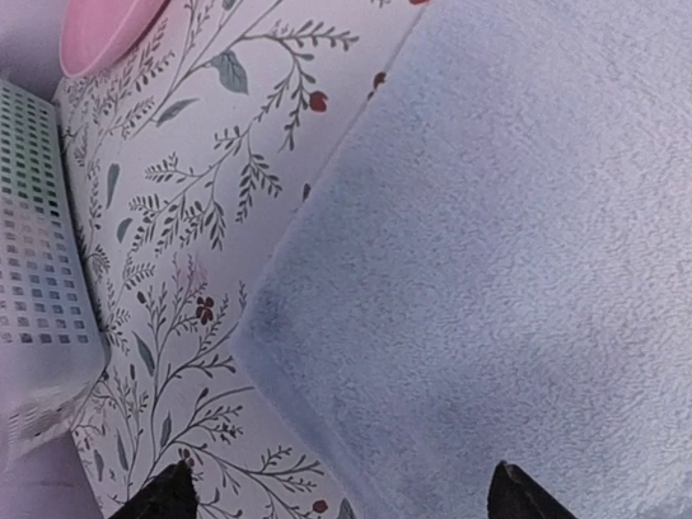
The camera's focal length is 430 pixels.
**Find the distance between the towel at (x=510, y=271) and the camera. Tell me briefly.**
Roughly 11.7cm from the viewpoint.

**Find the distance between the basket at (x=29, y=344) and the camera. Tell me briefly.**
Roughly 20.4cm from the viewpoint.

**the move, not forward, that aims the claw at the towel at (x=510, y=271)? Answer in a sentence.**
You'd go 4.8cm right and 3.6cm up.

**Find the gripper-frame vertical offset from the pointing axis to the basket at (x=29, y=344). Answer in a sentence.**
The gripper should go 3.8cm down.

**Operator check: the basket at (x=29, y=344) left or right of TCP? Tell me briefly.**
Left, no doubt.

